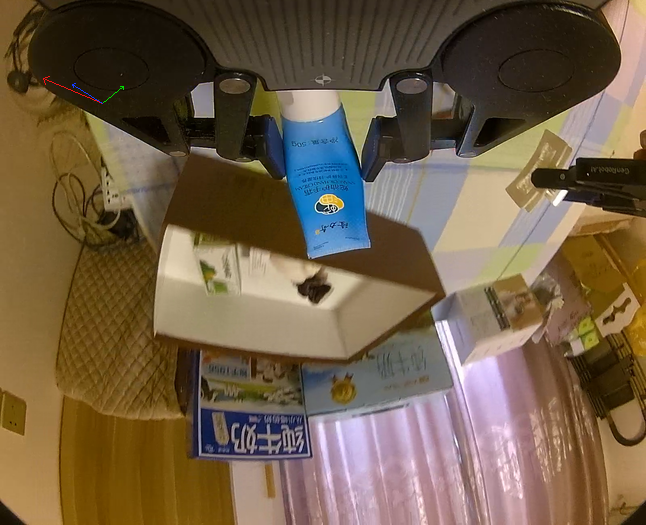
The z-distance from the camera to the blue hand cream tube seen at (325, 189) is 132 millimetres.
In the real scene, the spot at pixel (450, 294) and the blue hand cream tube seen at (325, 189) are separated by 576 millimetres, point to point.
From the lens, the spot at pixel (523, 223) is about 469 millimetres away.
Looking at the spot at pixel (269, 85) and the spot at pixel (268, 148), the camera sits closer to the spot at pixel (269, 85).
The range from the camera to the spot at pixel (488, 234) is 478 millimetres.
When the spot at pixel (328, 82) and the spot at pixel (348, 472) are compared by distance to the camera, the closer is the spot at pixel (328, 82).
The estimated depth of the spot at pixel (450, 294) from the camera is 619 millimetres.
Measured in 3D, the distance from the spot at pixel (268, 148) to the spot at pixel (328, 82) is 49 millimetres.
